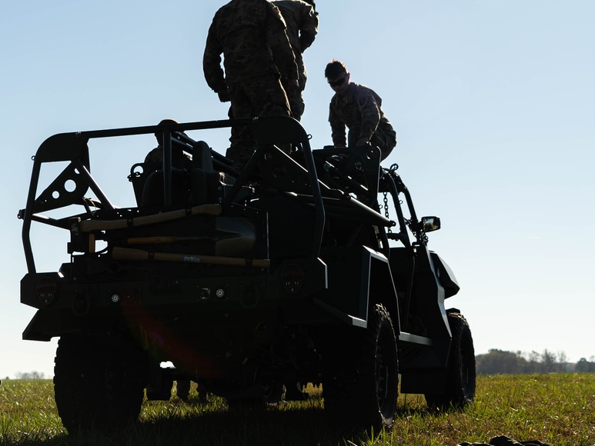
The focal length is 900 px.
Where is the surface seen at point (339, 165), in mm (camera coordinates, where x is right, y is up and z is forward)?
(346, 469, 7394)

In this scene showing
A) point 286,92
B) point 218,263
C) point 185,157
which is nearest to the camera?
point 218,263

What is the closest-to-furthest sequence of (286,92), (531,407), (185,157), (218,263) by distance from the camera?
(218,263), (185,157), (531,407), (286,92)

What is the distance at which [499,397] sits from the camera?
972 centimetres

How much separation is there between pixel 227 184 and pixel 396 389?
6.12 ft

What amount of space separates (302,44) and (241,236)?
5.59 meters

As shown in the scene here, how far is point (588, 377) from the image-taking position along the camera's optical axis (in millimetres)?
15534

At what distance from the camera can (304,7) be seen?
10601mm

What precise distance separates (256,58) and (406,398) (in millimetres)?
4019

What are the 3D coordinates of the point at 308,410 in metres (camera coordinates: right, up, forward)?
(0.10, -1.66, 8.06)

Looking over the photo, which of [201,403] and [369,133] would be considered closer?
[201,403]

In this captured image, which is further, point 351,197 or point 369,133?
point 369,133

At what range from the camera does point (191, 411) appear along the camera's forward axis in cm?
818

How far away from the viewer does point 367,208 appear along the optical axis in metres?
6.45

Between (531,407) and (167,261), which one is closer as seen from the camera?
(167,261)

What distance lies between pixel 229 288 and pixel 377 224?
74.9 inches

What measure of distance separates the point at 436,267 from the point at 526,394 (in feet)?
8.86

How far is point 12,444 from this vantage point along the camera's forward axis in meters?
5.71

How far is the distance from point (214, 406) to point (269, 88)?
10.8 feet

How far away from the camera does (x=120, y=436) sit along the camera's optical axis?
227 inches

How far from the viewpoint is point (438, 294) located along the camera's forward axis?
8.12 meters

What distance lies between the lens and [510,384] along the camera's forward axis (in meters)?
12.9

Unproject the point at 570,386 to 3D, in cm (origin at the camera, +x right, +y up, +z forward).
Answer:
(371, -222, 1237)
